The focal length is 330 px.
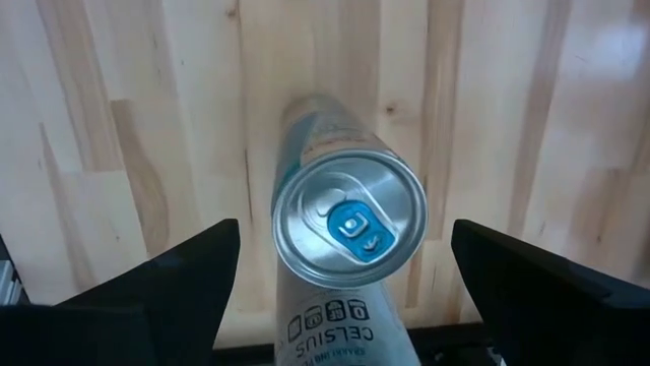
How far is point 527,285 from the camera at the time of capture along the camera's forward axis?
74mm

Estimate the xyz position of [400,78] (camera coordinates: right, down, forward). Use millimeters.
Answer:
(52, -69, 225)

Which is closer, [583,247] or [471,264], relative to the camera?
[471,264]

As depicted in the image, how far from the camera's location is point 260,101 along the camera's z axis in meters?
0.22

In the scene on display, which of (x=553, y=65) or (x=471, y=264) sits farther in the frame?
(x=553, y=65)

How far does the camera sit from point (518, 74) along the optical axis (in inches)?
9.10

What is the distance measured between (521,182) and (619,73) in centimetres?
10.0

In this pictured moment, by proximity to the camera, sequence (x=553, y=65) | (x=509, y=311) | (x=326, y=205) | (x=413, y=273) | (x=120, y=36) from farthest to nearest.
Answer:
(x=413, y=273), (x=553, y=65), (x=120, y=36), (x=326, y=205), (x=509, y=311)

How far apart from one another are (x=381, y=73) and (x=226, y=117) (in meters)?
0.11

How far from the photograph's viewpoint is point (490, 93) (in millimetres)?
234

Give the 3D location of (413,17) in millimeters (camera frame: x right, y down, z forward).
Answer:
(58, -104, 211)

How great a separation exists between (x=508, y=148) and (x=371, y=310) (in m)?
0.19

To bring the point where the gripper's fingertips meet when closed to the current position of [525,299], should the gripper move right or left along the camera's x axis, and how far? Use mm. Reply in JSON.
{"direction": "right", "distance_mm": 36}

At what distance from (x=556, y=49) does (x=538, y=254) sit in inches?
8.44

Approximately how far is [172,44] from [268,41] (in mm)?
59

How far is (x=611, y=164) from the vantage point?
265 mm

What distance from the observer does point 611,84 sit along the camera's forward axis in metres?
0.24

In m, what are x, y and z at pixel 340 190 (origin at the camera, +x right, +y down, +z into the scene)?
(0.005, 0.003, 0.106)

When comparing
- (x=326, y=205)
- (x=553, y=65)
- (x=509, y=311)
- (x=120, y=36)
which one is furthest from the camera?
(x=553, y=65)

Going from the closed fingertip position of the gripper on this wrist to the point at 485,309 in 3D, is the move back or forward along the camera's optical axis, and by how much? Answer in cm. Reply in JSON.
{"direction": "back", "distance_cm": 1.9}

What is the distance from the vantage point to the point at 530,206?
0.27 metres

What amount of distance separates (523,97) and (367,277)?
20.0 cm

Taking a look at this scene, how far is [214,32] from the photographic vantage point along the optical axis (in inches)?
8.00

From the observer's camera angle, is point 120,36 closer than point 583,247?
Yes

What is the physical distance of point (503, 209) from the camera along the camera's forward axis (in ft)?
0.89

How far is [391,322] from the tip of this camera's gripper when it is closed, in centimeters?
4.5

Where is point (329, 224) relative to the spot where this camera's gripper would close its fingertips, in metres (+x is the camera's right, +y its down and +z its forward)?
(-0.009, -0.004, -0.001)
